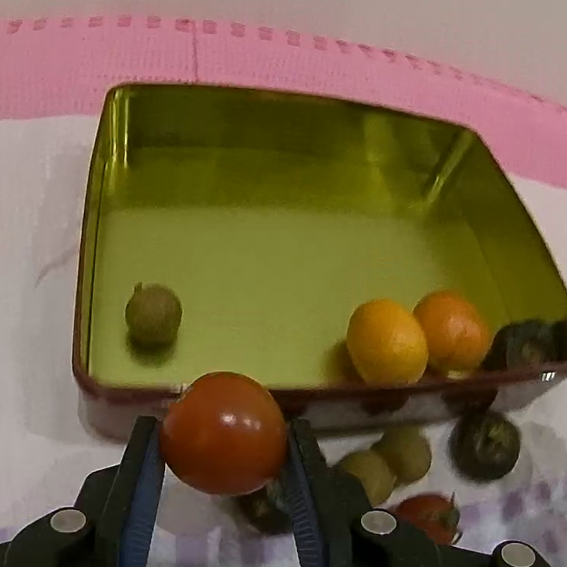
Approaching the blemished orange at column 387, row 344 to sweep it apart from the round glossy red tomato-like fruit at column 224, row 434: come at it from the right or left, in camera terms?
Left
If an editor dragged the two together until they overlapped, respecting occlusion by depth, which of the blemished orange at column 387, row 344 or the round glossy red tomato-like fruit at column 224, row 434 would stay fully visible?
The round glossy red tomato-like fruit
After a 90-degree counterclockwise rotation of the image, is the round glossy red tomato-like fruit at column 224, row 434 positioned below or above the blemished orange at column 387, row 344?
Below
Going from the bottom of the image toward the top, which do you get to later: the blemished orange at column 387, row 344 or the round glossy red tomato-like fruit at column 224, row 434?
The blemished orange
If a second camera were placed far out along the first camera's view direction, facing back at it, which object would it see as more distant, the blemished orange at column 387, row 344 or the round glossy red tomato-like fruit at column 224, row 434?
The round glossy red tomato-like fruit
